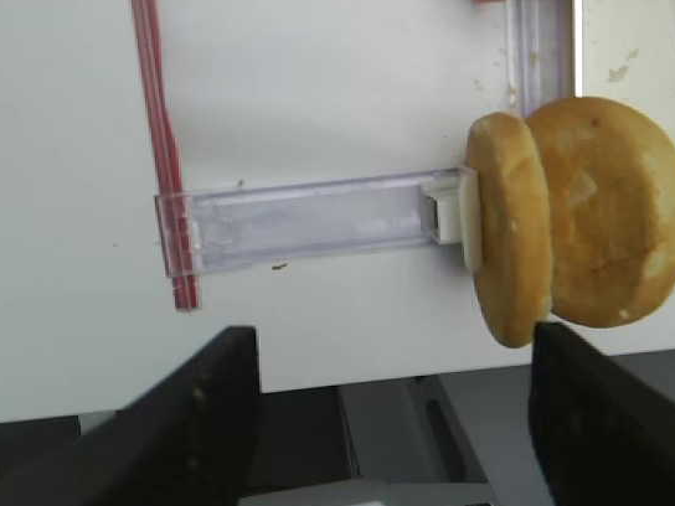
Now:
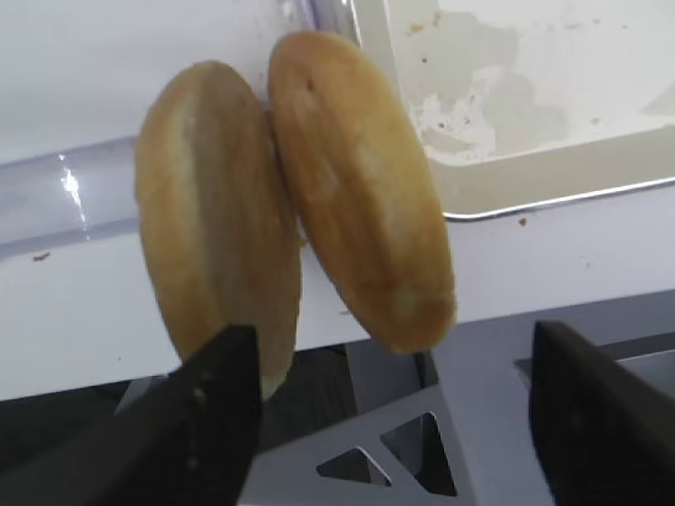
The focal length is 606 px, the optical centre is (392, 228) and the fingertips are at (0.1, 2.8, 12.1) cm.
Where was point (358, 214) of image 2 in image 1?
[619, 206]
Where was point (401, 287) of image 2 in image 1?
[656, 249]
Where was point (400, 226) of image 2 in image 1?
[667, 202]
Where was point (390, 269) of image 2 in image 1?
[650, 237]
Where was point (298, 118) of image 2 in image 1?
[559, 151]
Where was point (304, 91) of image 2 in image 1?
[582, 128]
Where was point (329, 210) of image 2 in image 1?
[571, 216]
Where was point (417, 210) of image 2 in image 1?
out of view
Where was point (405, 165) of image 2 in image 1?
[673, 165]
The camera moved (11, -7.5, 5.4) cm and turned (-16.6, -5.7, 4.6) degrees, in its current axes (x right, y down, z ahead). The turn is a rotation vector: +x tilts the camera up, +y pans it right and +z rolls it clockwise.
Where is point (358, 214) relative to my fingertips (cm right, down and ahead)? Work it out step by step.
Match in image 1: (619, 206)
Lens distortion: small
Corrected for the turn = (619, 206) rotated by (16.6, 5.7, -4.6) degrees = (697, -6)
Parallax in x = 697 - 358 = 339 px
Pixels from centre = 697 - 392 = 305 px
Depth = (focal length * move right - pixels from centre * move ahead) / parallax = (606 * 11 - 305 * 5.4) / 339 = (6666 - 1647) / 339 = 5019 / 339 = 14.8 cm
Right of the camera = (x - centre x) * depth / focal length = (358 - 392) * 14.8 / 606 = -0.8 cm
Down from the camera = (y - centre y) * depth / focal length = (214 - 228) * 14.8 / 606 = -0.3 cm
Offset = (right, down, depth) - fingertips = (-0.8, -0.3, 14.8) - (0.1, 2.8, 12.1) = (-0.9, -3.1, 2.7) cm
Is that point where the fingertips would close? no
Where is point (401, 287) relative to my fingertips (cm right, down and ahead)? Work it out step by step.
Match in image 1: (656, 249)
Lens distortion: small
Corrected for the turn = (656, 249) rotated by (16.6, 5.7, -4.6) degrees = (737, 40)
Parallax in x = 737 - 401 = 336 px
Pixels from centre = 737 - 392 = 345 px
Depth = (focal length * move right - pixels from centre * move ahead) / parallax = (606 * 11 - 345 * 5.4) / 336 = (6666 - 1863) / 336 = 4803 / 336 = 14.3 cm
Right of the camera = (x - centre x) * depth / focal length = (401 - 392) * 14.3 / 606 = 0.2 cm
Down from the camera = (y - centre y) * depth / focal length = (287 - 228) * 14.3 / 606 = 1.4 cm
Offset = (right, down, depth) - fingertips = (0.2, 1.4, 14.3) - (0.1, 2.8, 12.1) = (0.1, -1.4, 2.2) cm
Is that point where the fingertips would close? no
